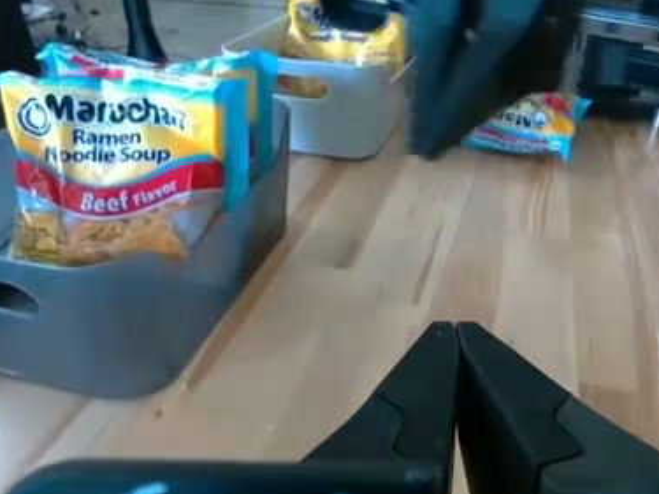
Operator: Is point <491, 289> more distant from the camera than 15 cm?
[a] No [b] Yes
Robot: [b]
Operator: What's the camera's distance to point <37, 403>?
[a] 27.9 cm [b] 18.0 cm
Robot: [a]
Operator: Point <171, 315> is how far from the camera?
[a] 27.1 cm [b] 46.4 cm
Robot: [a]
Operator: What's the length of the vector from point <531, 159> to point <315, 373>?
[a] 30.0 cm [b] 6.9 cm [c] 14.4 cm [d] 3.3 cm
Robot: [a]
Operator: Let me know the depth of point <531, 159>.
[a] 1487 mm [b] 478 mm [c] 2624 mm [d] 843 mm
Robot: [b]
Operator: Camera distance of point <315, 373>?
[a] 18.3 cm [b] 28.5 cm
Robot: [b]
